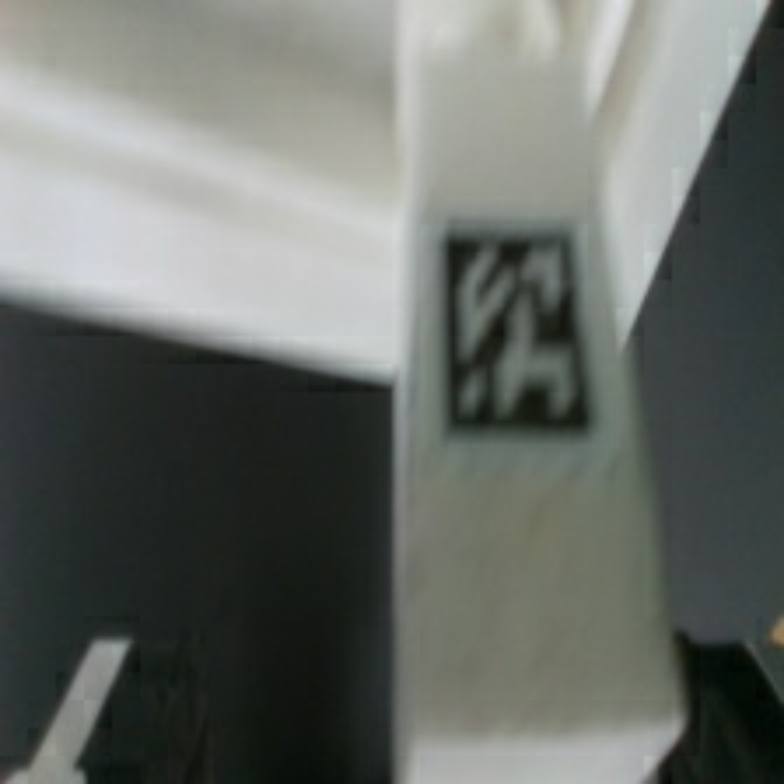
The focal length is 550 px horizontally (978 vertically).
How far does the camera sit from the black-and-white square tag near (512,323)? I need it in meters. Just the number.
0.081

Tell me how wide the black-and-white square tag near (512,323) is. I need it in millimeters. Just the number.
19

